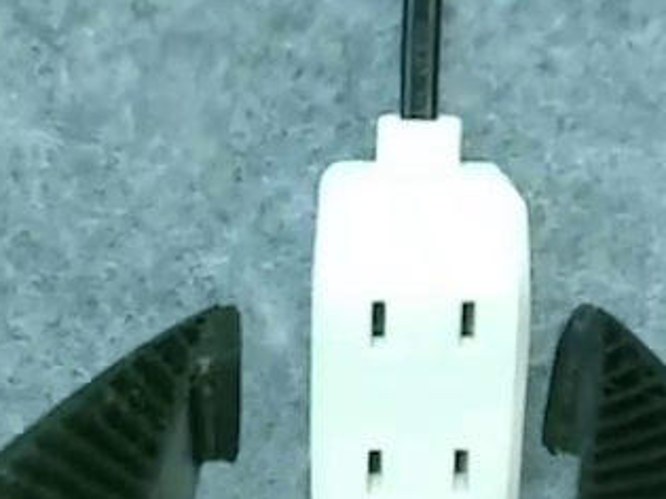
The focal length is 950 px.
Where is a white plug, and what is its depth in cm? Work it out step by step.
Position in the image: (423, 231)
Edge pixels: (311, 319), (529, 319)
Size in the image = 529 − 311 = 218 px
Actual size ≈ 2.9 cm
Depth = focal length × actual size ÷ size in the image = 950 × 2.9 ÷ 218 = 12.6 cm
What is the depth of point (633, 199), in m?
0.144
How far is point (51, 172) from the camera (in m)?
0.142
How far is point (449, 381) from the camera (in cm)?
12.5
